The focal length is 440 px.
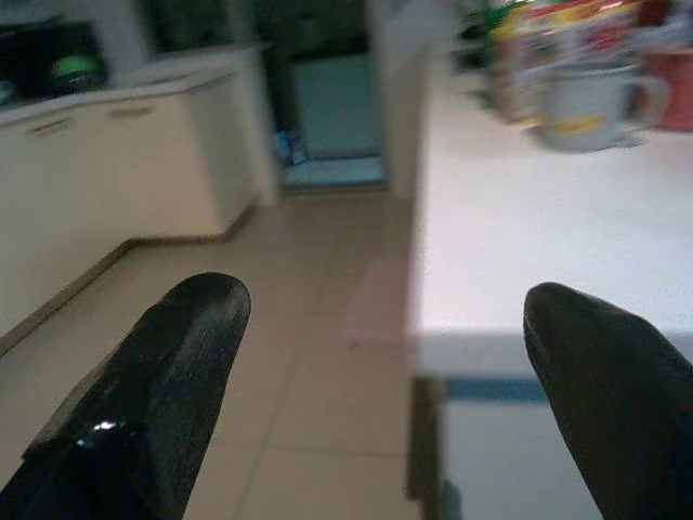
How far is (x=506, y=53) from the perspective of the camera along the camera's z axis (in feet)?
1.629

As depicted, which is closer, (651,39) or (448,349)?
(448,349)

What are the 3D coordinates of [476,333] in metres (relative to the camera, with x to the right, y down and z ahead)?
(0.067, 0.039, 0.236)

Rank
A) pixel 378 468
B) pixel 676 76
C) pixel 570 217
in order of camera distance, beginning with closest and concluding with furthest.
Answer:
pixel 570 217, pixel 676 76, pixel 378 468

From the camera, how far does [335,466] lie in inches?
34.93

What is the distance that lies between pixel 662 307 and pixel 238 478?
87.3 cm

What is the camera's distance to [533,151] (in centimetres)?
46.2

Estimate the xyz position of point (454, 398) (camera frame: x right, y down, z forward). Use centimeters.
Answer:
(5.7, 7.6, 24.3)

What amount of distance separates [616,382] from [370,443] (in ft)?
3.015

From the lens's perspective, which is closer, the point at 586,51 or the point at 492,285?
the point at 492,285

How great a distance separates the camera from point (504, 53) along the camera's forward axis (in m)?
0.502

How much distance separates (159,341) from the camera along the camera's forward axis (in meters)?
0.069

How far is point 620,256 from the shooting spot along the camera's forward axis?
0.921 ft

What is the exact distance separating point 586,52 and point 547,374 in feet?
1.670

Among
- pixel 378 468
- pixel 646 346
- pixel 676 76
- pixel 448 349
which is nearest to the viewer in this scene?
pixel 646 346

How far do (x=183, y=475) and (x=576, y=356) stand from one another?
7.0cm

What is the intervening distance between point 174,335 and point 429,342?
186 millimetres

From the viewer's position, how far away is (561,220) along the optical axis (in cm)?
33.3

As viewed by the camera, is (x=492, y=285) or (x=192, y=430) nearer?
(x=192, y=430)

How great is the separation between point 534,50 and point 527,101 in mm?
58

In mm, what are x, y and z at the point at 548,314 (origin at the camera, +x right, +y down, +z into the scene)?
(41, 11, 91)

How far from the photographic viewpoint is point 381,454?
89.2 centimetres

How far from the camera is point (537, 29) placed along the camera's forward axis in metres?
0.473
